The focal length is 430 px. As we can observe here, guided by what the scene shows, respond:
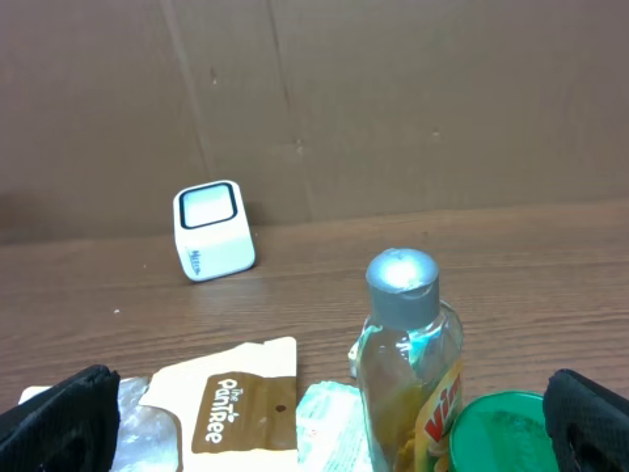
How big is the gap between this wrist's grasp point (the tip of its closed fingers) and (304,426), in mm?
207

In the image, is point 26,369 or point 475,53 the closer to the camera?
point 26,369

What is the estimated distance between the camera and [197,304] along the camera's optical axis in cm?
49.8

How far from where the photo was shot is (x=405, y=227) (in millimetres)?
581

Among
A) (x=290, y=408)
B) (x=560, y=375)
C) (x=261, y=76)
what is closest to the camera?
(x=560, y=375)

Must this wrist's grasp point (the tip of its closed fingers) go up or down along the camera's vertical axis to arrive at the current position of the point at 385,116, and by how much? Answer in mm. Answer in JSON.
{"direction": "up", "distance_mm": 197}

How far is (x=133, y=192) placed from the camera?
2.349 ft

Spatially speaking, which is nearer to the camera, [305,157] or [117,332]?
[117,332]

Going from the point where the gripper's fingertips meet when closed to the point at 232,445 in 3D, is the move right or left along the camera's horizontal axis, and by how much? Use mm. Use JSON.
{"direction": "left", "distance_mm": 57}

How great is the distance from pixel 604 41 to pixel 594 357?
1.254 ft

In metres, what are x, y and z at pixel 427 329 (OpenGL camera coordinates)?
(0.049, -0.041, -0.182)

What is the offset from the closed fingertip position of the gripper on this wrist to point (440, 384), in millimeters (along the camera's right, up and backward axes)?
(51, -33, -94)

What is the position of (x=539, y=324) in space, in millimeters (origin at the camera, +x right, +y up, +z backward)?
(197, -78, -359)

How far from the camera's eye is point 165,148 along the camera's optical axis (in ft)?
2.190

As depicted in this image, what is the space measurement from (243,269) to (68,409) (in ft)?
1.556

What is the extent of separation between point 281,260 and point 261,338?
0.156m

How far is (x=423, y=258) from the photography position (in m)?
0.181

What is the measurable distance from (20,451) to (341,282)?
16.63 inches

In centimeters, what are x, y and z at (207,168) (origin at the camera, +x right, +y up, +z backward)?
(-16.3, 10.4, -66.5)

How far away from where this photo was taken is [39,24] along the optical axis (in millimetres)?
626

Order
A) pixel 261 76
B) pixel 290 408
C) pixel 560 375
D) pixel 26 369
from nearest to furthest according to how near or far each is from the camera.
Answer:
pixel 560 375, pixel 290 408, pixel 26 369, pixel 261 76

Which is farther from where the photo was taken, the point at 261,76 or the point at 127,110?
the point at 127,110

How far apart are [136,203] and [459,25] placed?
1.829ft

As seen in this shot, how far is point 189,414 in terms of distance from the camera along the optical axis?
0.293 m

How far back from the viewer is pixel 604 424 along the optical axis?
0.234ft

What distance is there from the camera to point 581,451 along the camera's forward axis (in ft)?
0.261

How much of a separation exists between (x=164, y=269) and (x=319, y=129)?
28.9cm
